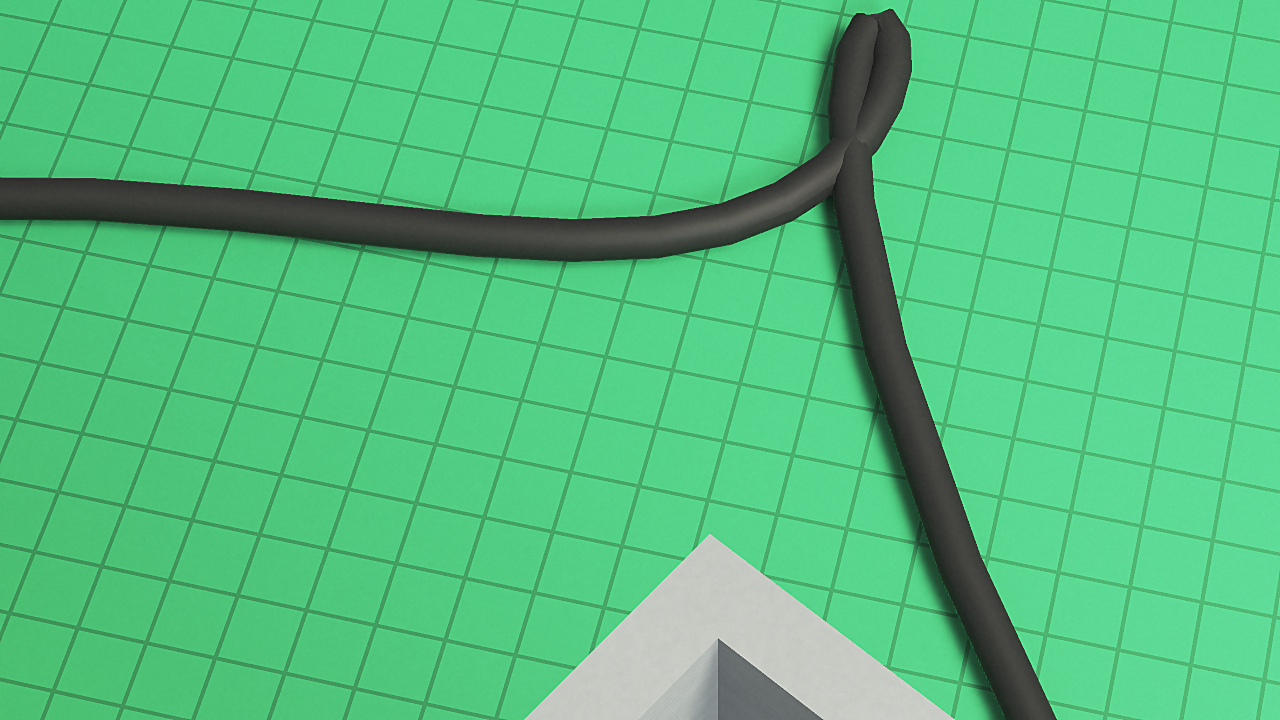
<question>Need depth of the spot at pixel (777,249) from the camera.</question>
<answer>447 millimetres</answer>
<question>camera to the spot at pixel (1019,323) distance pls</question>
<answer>440 millimetres</answer>
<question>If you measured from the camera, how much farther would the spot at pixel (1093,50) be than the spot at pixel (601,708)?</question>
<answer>246 millimetres</answer>
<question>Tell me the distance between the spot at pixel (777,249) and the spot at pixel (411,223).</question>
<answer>51 millimetres</answer>
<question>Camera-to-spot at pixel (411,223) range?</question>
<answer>444 millimetres</answer>
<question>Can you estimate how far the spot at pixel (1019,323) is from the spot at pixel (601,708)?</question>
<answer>229 millimetres</answer>
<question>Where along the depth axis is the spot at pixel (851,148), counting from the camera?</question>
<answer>449 millimetres</answer>
